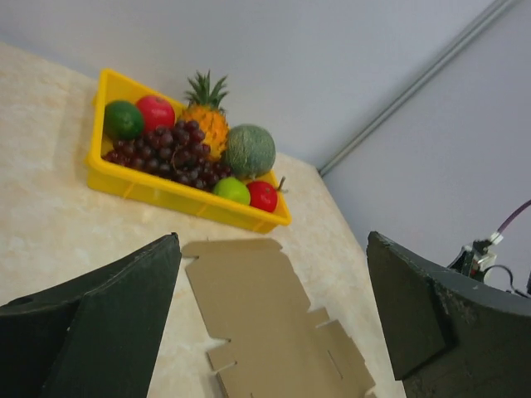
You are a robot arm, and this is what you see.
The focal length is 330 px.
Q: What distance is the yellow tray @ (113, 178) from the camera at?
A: Approximately 44.4 cm.
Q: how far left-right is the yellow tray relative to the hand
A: 21.9 cm left.
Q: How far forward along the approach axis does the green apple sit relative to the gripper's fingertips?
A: Approximately 30.0 cm.
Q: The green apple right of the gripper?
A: No.
